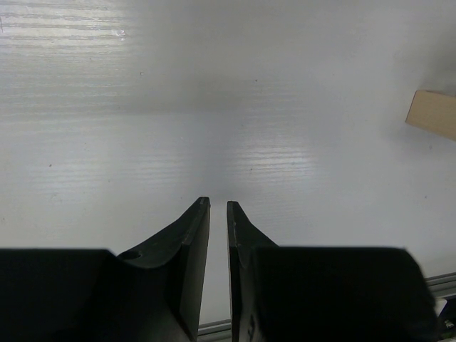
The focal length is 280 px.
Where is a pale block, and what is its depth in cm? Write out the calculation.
Location: (434, 114)
Opposite edges: (430, 131), (443, 94)
Size in pixels = sqrt((443 - 430)^2 + (131 - 94)^2) = 39 px
Actual size ≈ 3.0 cm
Distance = focal length * actual size / size in pixels = 280 * 3.0 / 39 = 21.5 cm
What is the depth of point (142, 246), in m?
0.085
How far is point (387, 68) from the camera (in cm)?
22.3
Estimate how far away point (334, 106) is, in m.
0.226
